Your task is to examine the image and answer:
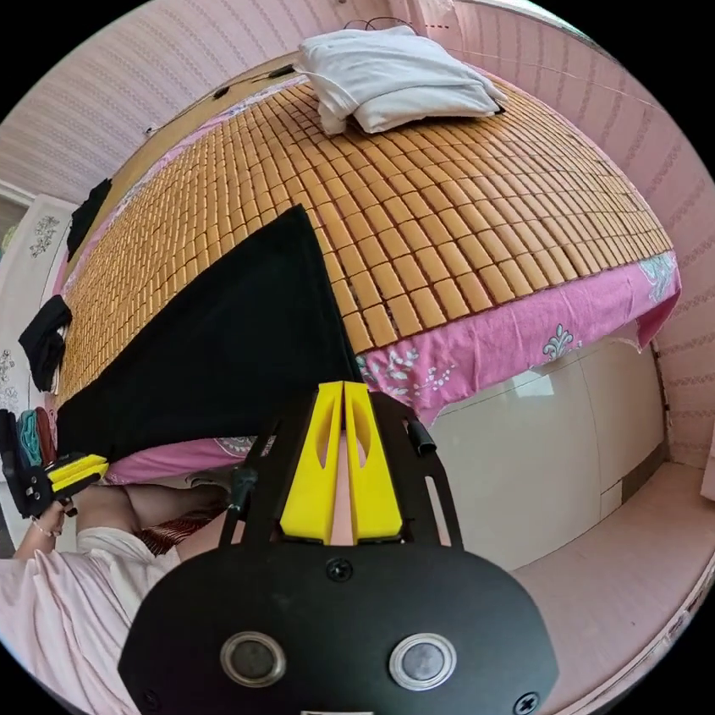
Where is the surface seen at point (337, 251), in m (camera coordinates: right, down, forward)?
(-0.019, -0.108, 0.230)

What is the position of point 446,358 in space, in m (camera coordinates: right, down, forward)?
(0.076, 0.000, 0.198)

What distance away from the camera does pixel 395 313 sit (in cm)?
20.4

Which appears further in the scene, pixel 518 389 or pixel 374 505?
pixel 518 389

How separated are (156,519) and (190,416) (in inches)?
20.76

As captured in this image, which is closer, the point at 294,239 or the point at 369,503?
the point at 369,503

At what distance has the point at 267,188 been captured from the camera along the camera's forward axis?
27.2 cm

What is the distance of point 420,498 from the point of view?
0.06 meters

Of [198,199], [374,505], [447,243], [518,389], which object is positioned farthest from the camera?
[518,389]

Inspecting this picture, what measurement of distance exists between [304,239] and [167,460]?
13.31 inches

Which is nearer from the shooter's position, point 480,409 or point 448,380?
point 448,380

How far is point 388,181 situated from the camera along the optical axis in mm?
233

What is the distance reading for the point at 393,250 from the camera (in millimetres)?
215

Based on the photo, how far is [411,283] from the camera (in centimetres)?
20.5

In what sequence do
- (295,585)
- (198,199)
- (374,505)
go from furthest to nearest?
1. (198,199)
2. (374,505)
3. (295,585)

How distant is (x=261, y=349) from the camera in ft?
0.74

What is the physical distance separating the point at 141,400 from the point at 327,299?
0.31 meters

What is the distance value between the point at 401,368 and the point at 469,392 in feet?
0.25

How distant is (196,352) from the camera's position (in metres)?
0.24

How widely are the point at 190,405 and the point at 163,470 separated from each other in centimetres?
14.8

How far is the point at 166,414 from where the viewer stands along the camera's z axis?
0.784ft

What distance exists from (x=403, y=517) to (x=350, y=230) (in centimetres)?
25.0

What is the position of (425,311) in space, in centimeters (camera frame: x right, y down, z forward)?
(5.8, -3.9, 19.8)
